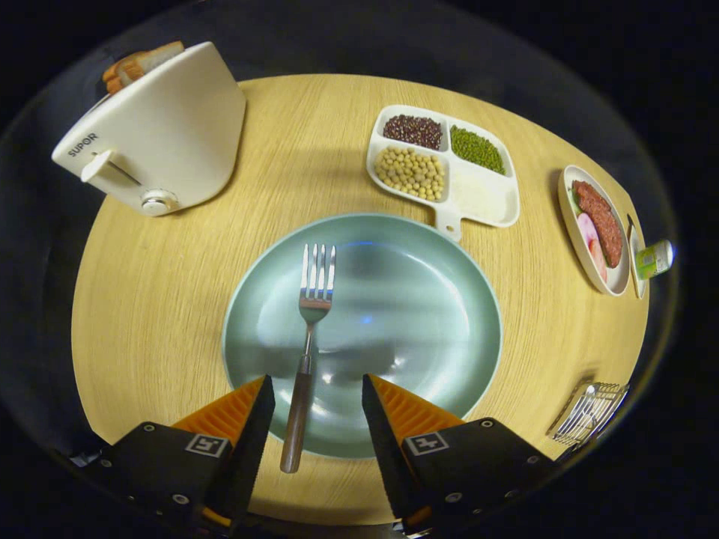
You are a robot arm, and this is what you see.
how far away is the point at [422, 328] from the camera in this shot 19.1 cm.
How far does the camera sit from the point at [162, 215]? 20.6 cm.
Work out how far the point at [337, 150] is from the camera's viewpoint. 23.5 cm.
